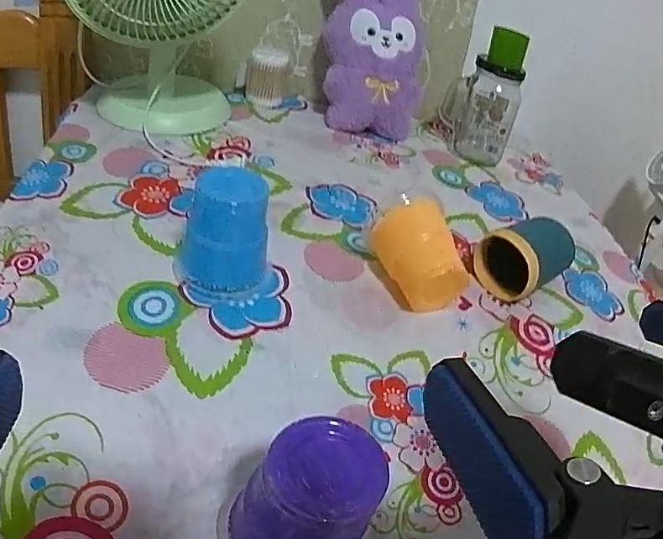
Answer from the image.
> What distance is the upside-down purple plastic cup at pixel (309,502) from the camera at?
19.1cm
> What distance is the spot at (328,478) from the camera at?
20.1cm
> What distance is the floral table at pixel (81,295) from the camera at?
34.6cm
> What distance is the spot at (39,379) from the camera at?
28.0cm
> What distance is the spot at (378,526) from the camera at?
27.0cm
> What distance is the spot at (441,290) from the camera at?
41.0cm
